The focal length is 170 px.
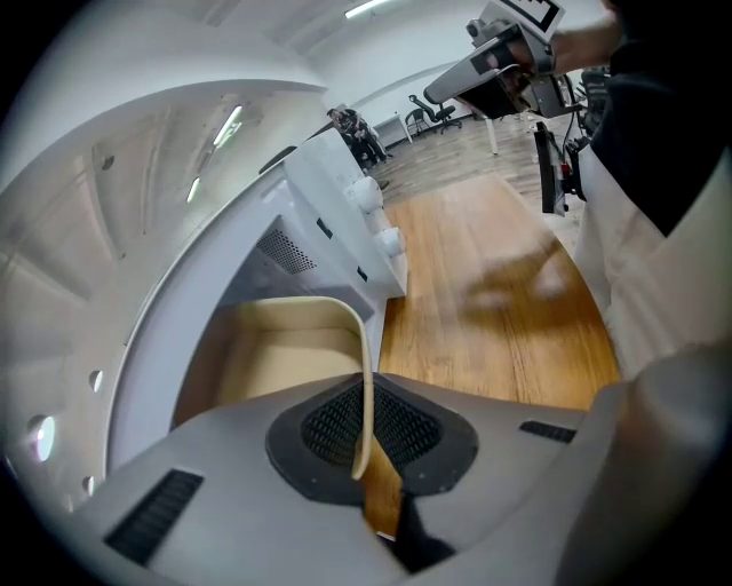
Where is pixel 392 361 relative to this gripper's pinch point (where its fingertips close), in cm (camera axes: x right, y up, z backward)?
(3.3, -5.2, -13.0)

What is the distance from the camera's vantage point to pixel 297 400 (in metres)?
0.07

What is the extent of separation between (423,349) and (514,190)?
1.345ft

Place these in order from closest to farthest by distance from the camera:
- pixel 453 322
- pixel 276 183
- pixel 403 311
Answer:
pixel 276 183 → pixel 453 322 → pixel 403 311

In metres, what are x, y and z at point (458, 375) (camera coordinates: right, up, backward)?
(0.115, -0.107, -0.185)

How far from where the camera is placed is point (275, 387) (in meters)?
0.12

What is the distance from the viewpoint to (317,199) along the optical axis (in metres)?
0.15

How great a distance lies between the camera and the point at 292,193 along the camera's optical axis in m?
0.14

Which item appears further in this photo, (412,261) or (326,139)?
(412,261)

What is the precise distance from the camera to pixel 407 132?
327.3 cm

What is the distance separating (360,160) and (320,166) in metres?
4.27

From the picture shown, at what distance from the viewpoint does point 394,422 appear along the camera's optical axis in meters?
0.07

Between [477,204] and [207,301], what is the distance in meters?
0.46

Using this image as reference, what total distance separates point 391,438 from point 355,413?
0.083 ft

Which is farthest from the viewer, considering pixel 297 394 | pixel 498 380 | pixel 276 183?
pixel 498 380

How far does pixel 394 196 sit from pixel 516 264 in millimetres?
2288

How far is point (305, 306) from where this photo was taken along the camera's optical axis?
0.418 feet

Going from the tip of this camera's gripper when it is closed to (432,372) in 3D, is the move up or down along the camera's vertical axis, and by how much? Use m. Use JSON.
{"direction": "down", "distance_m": 0.055}

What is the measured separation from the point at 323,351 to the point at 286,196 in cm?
13.5

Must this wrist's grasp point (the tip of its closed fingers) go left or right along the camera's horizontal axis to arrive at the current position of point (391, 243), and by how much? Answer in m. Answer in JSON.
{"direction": "right", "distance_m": 0.028}

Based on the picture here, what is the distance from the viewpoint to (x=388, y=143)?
356.9cm

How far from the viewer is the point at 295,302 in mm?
127

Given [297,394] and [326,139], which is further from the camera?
[326,139]

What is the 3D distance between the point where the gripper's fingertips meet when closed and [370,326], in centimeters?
12.5

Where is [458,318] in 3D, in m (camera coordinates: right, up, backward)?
(0.132, -0.041, -0.225)

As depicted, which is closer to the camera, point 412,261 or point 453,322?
point 453,322

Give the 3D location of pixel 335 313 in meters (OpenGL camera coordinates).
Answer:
(-0.022, -0.018, -0.127)
